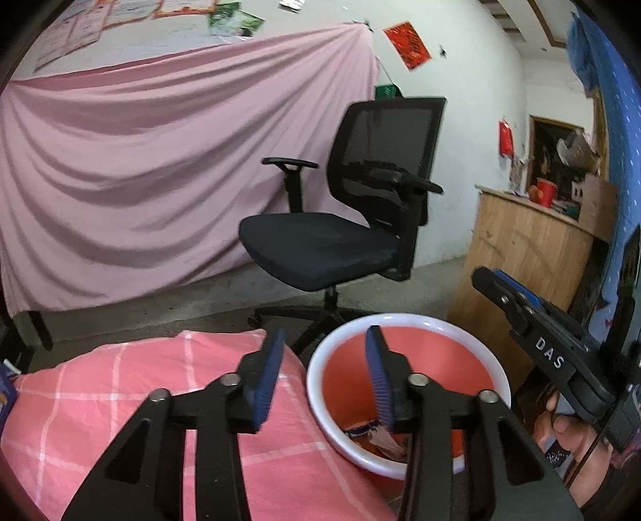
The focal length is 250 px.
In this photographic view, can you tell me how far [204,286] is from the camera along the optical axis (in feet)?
3.38

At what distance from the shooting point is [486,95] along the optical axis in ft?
4.88

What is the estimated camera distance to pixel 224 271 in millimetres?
979

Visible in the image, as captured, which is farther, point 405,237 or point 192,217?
point 192,217

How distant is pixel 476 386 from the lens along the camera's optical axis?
0.29 m

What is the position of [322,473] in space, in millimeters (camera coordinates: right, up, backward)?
(1, -165, -149)

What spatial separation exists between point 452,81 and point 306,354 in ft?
6.75

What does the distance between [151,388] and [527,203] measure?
863 millimetres

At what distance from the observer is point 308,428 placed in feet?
0.64

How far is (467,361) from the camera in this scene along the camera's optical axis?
32.1 cm

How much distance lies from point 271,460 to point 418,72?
1.81 m

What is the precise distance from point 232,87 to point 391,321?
0.97 m

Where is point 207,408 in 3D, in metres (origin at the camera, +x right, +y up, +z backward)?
(-0.035, -0.043, -0.061)

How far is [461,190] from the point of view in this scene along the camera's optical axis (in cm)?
173.1

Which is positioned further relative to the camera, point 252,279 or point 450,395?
point 252,279

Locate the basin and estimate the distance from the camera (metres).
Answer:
(409, 325), 0.388 metres

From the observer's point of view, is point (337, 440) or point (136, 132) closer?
point (337, 440)

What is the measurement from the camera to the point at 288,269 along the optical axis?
0.52 m
